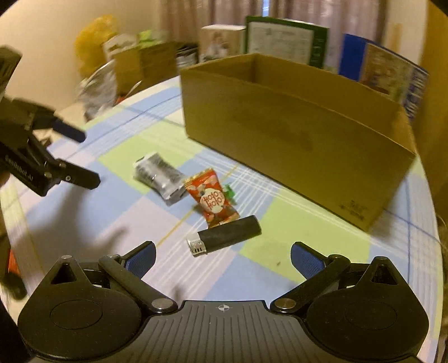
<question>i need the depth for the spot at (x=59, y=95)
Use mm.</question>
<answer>approximately 1195 mm</answer>
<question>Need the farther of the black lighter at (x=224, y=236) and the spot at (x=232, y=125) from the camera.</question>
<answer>the spot at (x=232, y=125)</answer>
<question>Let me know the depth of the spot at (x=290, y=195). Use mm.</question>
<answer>approximately 277 mm</answer>
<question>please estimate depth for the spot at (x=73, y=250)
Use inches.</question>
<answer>approximately 8.0 in</answer>
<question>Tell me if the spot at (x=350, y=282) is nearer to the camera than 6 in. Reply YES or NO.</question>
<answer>YES</answer>
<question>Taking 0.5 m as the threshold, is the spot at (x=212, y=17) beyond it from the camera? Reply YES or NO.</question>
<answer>YES</answer>
